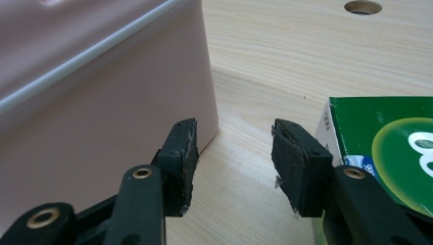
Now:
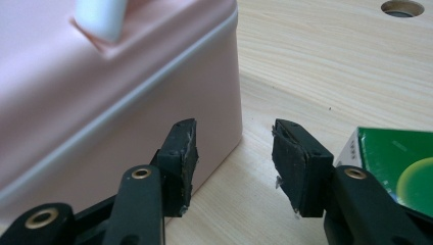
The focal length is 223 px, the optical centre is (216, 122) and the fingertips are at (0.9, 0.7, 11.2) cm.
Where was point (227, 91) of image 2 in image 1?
[197, 73]
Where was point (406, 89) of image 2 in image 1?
[374, 76]
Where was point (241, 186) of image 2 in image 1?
[219, 178]
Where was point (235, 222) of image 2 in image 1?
[214, 215]
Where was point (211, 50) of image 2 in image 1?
[176, 21]
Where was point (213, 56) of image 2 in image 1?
[179, 29]
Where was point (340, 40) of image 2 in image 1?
[310, 35]
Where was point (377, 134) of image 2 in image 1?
[349, 103]
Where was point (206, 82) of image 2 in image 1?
[173, 58]
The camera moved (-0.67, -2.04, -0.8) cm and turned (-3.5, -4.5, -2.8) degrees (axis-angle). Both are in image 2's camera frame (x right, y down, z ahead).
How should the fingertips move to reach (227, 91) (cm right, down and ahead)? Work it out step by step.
In image 1: (197, 73)
Lens distortion: small
Without the rotation = (197, 73) rotated by (3.5, 4.5, 2.8) degrees = (217, 58)
Disparity in y = 58 - 91 = -33 px
Pixels from centre = 58 - 122 = -64 px
Depth = (focal length · move down - pixels from centre · move ahead) / disparity = (223 · (-2.04) - (-64) · (-0.8)) / (-33) = (-454.92 - 51.2) / (-33) = -506.12 / (-33) = 15.3 cm
Right of the camera = (x - centre x) · depth / focal length = (227 - 216) · 15.3 / 223 = 0.8 cm
Down from the camera = (y - centre y) · depth / focal length = (91 - 122) · 15.3 / 223 = -2.1 cm
Offset = (right, down, depth) - fingertips = (0.8, -2.1, 15.3) - (0.9, 0.7, 11.2) = (-0.1, -2.8, 4.1) cm
Between the fingers? no
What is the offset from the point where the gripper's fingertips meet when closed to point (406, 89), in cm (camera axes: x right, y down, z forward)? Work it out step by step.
In image 1: (374, 76)
Lens distortion: small
Without the rotation = (374, 76) rotated by (3.5, 4.5, 2.8) degrees = (407, 67)
Disparity in y = 67 - 89 = -22 px
Pixels from centre = 67 - 122 = -55 px
Depth = (focal length · move down - pixels from centre · move ahead) / disparity = (223 · (-2.04) - (-55) · (-0.8)) / (-22) = (-454.92 - 44) / (-22) = -498.92 / (-22) = 22.7 cm
Right of the camera ≈ 19.7 cm
Down from the camera ≈ -3.4 cm
Offset = (right, down, depth) - fingertips = (19.7, -3.4, 22.7) - (0.9, 0.7, 11.2) = (18.8, -4.1, 11.5) cm
Between the fingers? no
